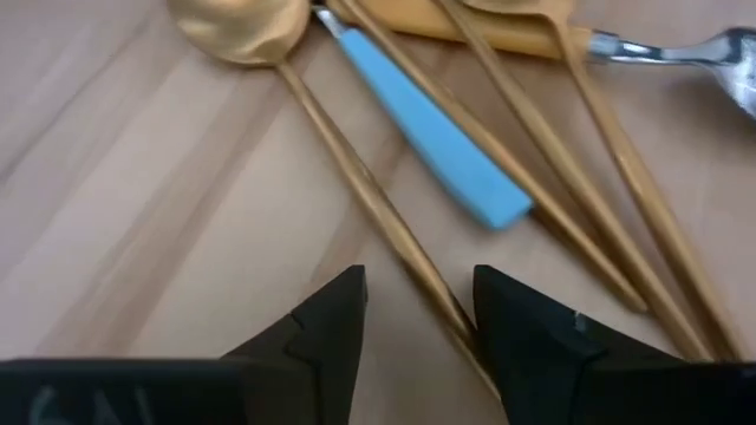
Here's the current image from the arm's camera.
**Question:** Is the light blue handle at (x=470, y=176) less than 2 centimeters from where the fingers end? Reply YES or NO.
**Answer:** NO

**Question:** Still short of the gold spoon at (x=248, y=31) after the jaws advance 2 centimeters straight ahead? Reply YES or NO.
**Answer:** YES

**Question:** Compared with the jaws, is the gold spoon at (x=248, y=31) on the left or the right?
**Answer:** Aligning the TCP with the gold spoon at (x=248, y=31) requires a shift to the left.

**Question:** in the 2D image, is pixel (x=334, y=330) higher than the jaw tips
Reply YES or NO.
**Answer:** NO.

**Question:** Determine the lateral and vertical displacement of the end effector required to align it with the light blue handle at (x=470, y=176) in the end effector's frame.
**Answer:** To line the gripper up with the light blue handle at (x=470, y=176) in its own frame, it should move 1.4 centimeters to the right and 2.8 centimeters up.

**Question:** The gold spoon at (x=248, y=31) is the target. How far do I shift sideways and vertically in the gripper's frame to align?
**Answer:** Aligning the claw with the gold spoon at (x=248, y=31) in the tool frame takes 5.6 centimeters to the left and 6.9 centimeters up.

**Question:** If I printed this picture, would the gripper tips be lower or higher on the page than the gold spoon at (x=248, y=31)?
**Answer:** In the picture, the gripper tips appear lower than the gold spoon at (x=248, y=31).

